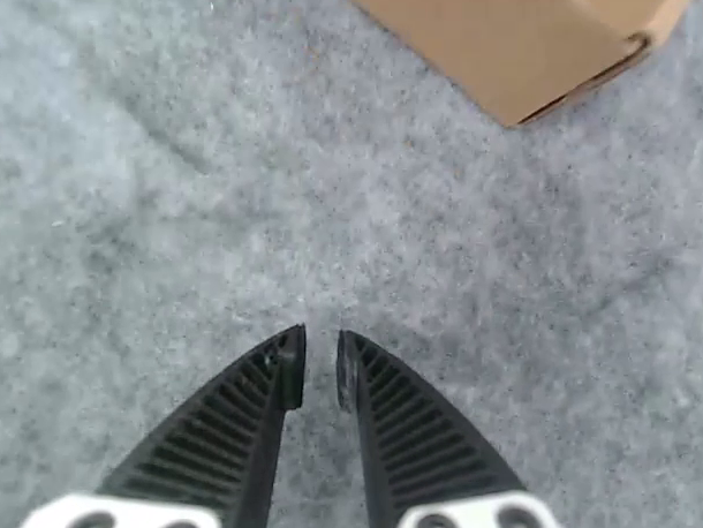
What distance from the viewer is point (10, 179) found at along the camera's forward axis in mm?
127

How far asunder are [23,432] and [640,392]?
16.4 centimetres

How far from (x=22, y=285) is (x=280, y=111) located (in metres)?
0.08

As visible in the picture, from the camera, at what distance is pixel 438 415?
98 millimetres

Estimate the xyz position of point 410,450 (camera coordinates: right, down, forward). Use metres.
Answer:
(0.010, 0.032, 0.090)

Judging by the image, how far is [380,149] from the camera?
14.3 cm

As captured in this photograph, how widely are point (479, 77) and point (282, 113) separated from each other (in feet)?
0.17

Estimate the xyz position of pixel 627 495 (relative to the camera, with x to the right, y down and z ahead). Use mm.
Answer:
(80, 67, 149)

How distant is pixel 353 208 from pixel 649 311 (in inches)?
3.69

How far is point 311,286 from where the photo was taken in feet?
0.45

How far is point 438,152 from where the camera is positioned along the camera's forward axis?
5.73 inches

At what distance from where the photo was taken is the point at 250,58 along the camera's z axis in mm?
138

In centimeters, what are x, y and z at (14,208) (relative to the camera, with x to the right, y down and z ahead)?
(-8.1, -1.3, 12.7)

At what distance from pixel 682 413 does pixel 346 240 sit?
113mm

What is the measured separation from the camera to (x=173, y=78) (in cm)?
13.5

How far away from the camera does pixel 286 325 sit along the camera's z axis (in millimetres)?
136

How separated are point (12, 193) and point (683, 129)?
189mm

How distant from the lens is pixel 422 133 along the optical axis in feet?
0.48
